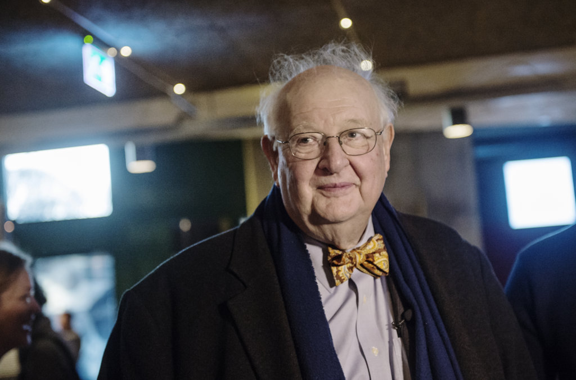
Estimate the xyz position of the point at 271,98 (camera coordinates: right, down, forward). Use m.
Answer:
(-0.05, -0.31, 1.78)

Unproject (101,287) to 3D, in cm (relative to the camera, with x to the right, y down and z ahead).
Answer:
(-268, 141, 754)

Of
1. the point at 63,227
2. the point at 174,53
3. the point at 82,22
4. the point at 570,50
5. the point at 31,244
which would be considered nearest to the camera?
the point at 31,244

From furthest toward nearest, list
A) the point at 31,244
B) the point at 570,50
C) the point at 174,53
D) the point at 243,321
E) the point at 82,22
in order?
the point at 570,50 > the point at 174,53 > the point at 82,22 > the point at 31,244 > the point at 243,321

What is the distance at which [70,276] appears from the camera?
7.12 metres

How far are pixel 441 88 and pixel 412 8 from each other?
203cm

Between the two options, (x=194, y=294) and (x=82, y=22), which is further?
(x=82, y=22)

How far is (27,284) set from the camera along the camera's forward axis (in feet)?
5.67

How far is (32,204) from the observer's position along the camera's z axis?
82.4 inches

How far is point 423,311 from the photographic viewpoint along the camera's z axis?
1586 mm

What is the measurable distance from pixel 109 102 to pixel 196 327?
3118mm

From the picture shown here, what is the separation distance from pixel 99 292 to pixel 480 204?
6479mm

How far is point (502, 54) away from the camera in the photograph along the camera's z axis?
533 centimetres

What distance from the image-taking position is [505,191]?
9211 mm

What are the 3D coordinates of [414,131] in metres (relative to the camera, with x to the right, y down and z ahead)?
(1.83, -0.85, 7.57)

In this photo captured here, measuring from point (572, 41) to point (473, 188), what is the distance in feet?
9.89

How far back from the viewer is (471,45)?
5027 mm

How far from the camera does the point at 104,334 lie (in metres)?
4.45

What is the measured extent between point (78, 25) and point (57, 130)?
975 mm

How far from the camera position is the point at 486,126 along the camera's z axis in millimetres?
7859

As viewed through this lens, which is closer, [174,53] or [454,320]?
[454,320]

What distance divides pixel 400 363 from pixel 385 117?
0.79m

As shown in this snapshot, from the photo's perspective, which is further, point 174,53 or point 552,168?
point 552,168
